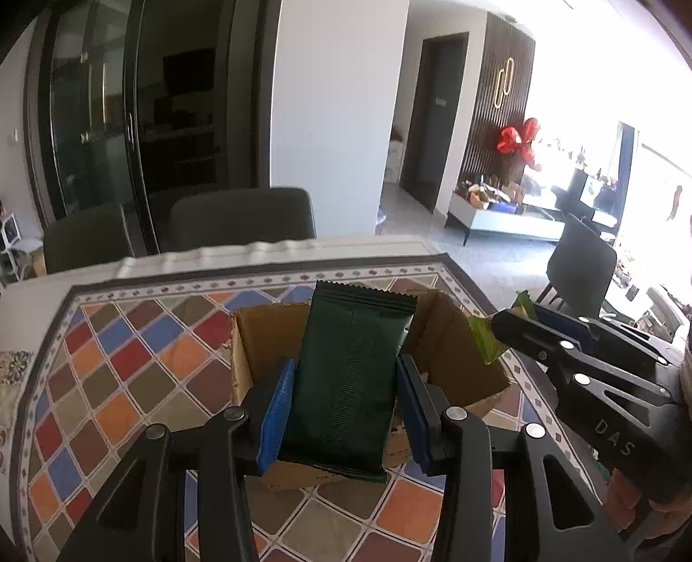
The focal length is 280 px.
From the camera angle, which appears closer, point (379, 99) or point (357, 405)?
point (357, 405)

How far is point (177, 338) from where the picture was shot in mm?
378

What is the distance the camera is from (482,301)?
0.535 meters

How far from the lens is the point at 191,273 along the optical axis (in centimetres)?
51.4

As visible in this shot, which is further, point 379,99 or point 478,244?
point 478,244

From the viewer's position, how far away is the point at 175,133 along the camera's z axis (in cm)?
228.5

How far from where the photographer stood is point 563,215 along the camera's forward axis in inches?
104.57

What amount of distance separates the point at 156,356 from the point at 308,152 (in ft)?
3.738

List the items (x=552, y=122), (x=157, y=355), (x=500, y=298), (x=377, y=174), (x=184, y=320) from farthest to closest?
(x=552, y=122)
(x=500, y=298)
(x=377, y=174)
(x=184, y=320)
(x=157, y=355)

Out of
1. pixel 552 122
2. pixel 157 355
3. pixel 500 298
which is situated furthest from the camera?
pixel 552 122

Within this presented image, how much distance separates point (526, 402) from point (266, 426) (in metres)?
0.440

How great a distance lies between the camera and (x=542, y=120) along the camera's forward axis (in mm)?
1960

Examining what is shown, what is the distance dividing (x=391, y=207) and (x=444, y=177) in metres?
0.655

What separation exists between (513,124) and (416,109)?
4.187 ft

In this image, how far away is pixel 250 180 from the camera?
1.335 m

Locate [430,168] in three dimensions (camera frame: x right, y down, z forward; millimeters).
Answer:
(996, -1333, 2951)

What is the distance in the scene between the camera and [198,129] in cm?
235.6

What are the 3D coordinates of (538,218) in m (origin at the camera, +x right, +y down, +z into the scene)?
(2.038, -0.689, 2.347)

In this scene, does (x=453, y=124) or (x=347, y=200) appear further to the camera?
(x=453, y=124)

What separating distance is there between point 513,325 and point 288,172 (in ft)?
4.268

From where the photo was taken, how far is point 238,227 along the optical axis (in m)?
0.623

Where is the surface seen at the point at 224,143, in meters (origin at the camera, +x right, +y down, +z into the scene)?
(-0.657, -0.755, 1.264)
